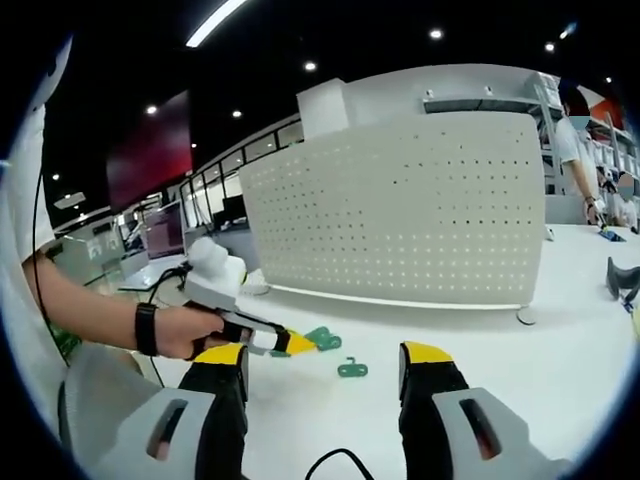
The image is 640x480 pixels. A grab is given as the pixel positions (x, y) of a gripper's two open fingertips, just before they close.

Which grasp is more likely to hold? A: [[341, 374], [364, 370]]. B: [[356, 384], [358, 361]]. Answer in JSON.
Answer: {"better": "B", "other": "too_narrow"}

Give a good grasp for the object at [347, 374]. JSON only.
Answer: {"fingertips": [[330, 374], [375, 369]]}

